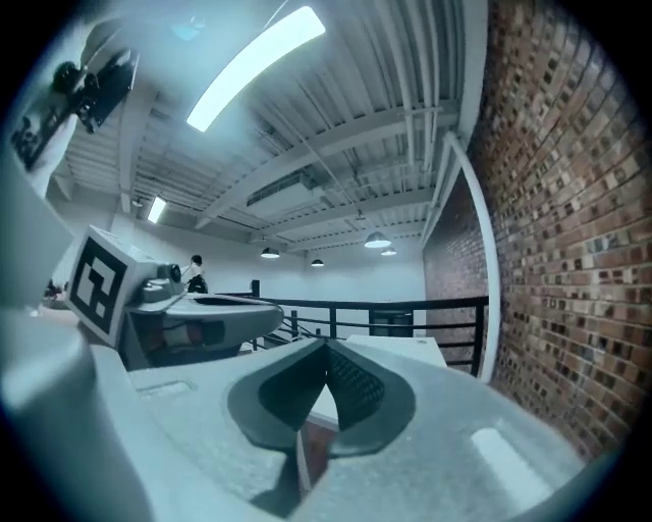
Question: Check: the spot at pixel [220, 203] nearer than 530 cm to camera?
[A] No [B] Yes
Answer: [B]

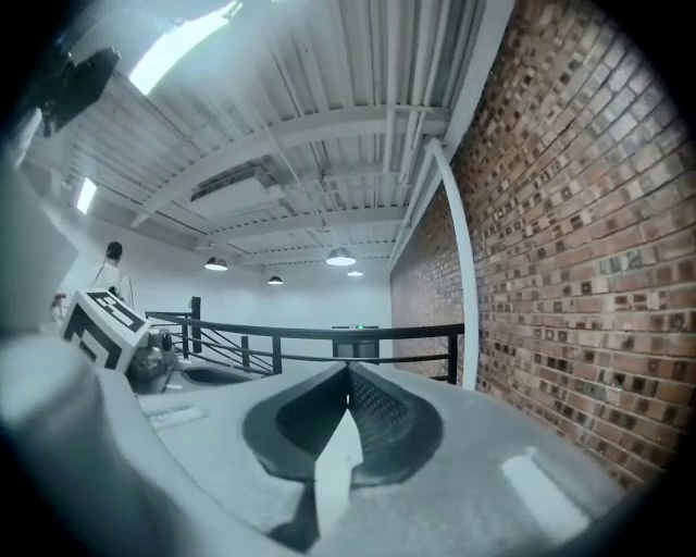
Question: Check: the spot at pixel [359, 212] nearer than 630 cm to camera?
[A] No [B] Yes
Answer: [B]

